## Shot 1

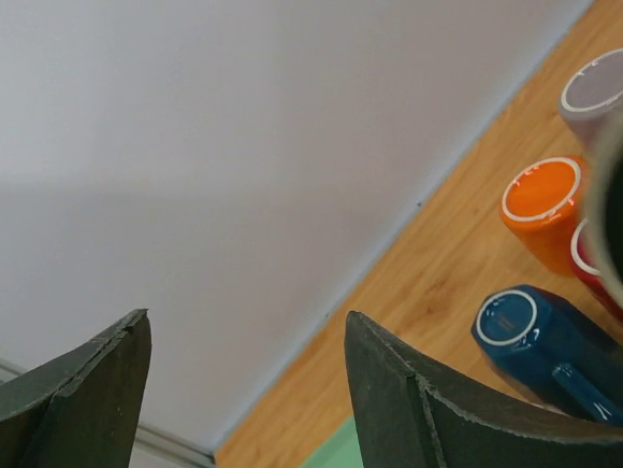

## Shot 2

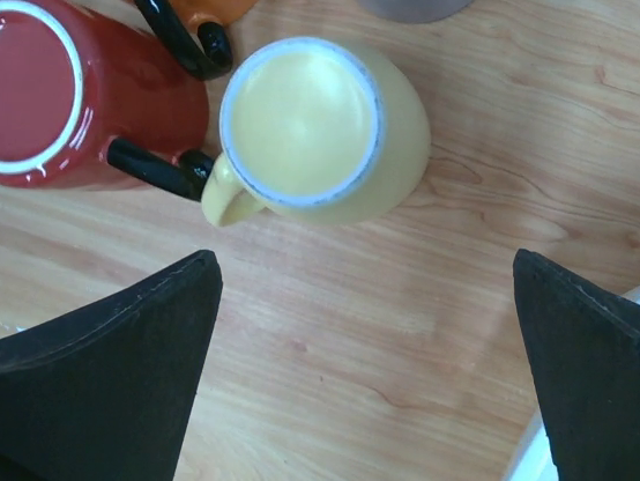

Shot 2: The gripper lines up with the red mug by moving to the left.
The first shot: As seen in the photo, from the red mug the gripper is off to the left.
